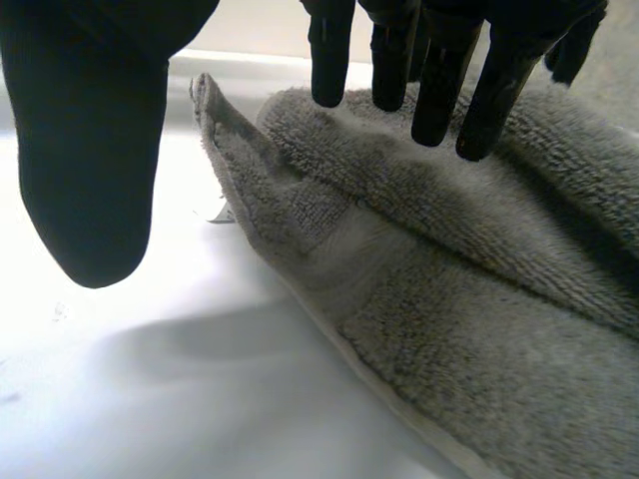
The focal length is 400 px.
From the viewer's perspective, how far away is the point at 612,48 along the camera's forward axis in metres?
0.621

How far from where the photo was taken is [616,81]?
2.046ft

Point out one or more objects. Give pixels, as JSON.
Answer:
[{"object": "towel", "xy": [478, 329]}]
